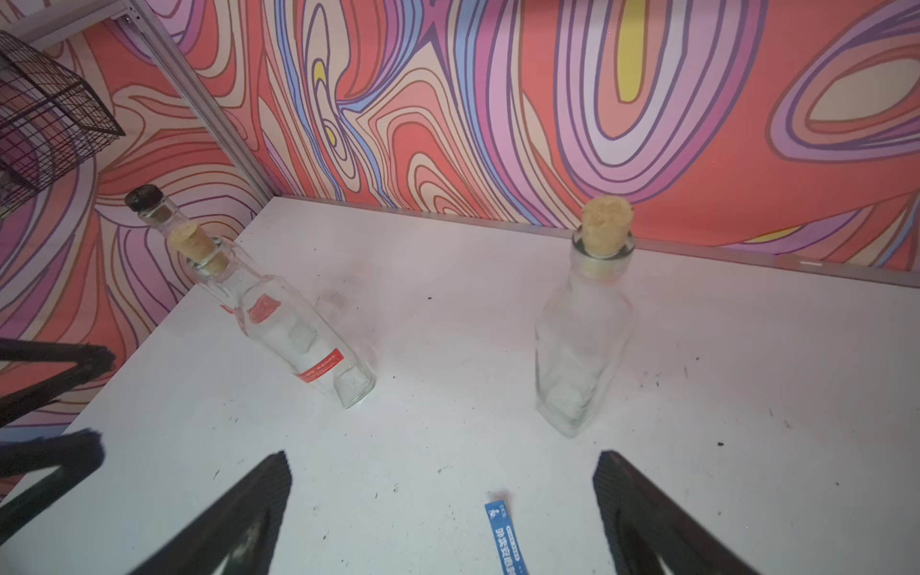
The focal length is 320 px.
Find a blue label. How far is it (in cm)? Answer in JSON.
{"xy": [503, 532], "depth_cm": 32.1}
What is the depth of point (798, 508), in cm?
28.4
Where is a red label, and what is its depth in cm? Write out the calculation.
Pixel: (333, 358)
Edge pixels: (303, 380), (341, 353)
Span in the image = √((341 − 303)² + (380 − 353)²) = 47 px
Physical span ≈ 5.0 cm
Distance from the camera = focal length × physical span / span in the image = 320 × 5.0 / 47 = 34.0 cm
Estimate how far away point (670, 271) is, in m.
0.439
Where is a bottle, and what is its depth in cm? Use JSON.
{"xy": [276, 316], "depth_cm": 29.4}
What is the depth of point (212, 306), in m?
0.609
